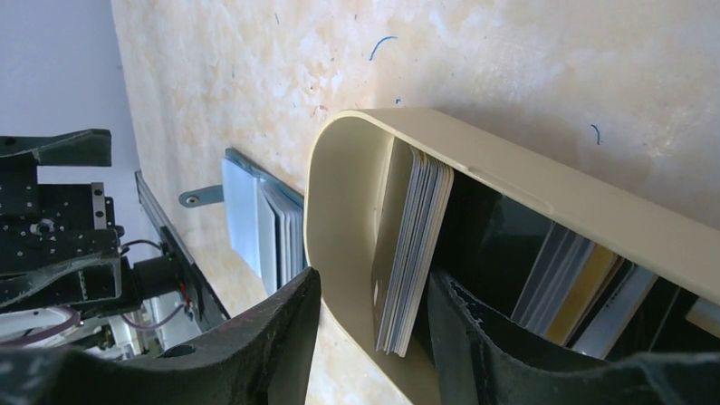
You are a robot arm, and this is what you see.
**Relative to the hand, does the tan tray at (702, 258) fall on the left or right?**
Right.

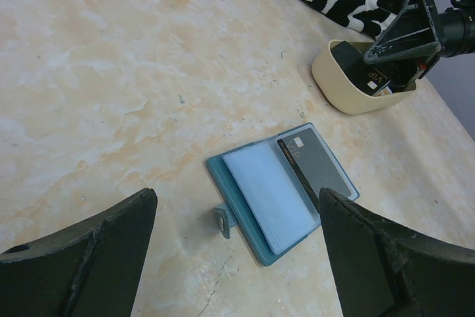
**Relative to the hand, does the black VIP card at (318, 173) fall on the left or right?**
Right.

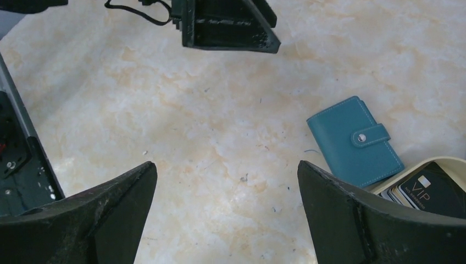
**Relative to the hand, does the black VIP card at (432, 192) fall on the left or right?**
Right.

